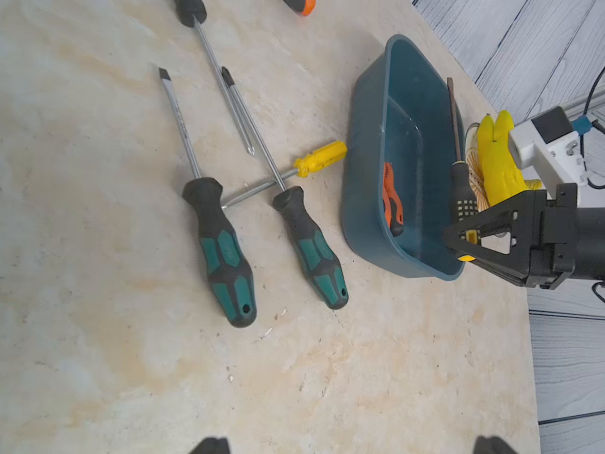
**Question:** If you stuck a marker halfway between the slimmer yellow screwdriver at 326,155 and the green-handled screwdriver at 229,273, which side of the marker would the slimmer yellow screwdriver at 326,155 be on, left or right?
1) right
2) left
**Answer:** 1

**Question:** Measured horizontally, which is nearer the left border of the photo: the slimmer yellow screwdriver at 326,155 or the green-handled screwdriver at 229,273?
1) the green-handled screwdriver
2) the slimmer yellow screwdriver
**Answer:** 1

